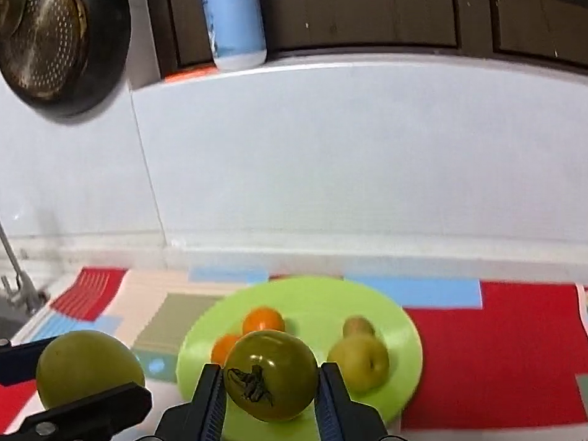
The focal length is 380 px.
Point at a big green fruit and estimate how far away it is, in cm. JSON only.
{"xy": [80, 363], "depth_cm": 13.6}
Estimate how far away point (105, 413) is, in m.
0.124
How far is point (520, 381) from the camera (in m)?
0.275
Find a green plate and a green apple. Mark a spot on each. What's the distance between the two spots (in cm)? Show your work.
Green plate: at (314, 305), depth ≈ 39.5 cm
Green apple: at (362, 355), depth ≈ 27.9 cm
Gap across the image ≈ 3.7 cm
Depth gap = 39.5 - 27.9 = 11.6 cm
Straight-line distance = √(gap across the image² + depth gap²) = √(3.7² + 11.6²) = 12.2 cm
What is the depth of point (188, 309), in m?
0.432
